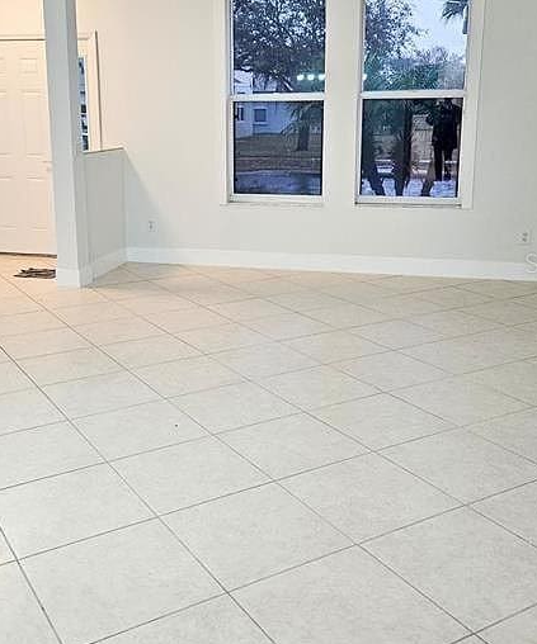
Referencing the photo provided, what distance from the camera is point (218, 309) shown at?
4.75 m

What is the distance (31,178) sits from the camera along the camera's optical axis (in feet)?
20.3

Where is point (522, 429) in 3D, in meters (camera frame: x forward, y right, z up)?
(3.03, 1.06, -0.44)

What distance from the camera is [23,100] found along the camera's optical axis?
6.01 metres

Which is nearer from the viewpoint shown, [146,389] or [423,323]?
[146,389]

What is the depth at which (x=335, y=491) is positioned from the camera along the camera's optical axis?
2.52m

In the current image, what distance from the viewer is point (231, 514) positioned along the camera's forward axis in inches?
93.5

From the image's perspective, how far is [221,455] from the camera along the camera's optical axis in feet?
9.06

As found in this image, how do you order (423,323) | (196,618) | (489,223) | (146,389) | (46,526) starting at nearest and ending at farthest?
(196,618), (46,526), (146,389), (423,323), (489,223)

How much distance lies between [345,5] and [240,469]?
4019 mm

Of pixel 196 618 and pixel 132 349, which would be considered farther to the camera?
pixel 132 349

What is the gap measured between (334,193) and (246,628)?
14.1ft

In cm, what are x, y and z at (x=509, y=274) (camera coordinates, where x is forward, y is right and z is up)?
(558, 189, 38)

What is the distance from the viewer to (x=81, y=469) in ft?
8.65

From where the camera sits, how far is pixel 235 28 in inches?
220

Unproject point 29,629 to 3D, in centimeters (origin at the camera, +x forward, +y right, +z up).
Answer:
(185, -61, -79)

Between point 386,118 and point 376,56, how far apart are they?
49 centimetres

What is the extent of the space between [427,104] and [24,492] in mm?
4275

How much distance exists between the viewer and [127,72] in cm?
571

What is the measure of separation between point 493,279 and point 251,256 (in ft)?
6.42

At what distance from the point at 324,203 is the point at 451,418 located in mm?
2990

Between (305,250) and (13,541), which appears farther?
(305,250)

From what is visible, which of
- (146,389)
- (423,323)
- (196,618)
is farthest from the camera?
(423,323)
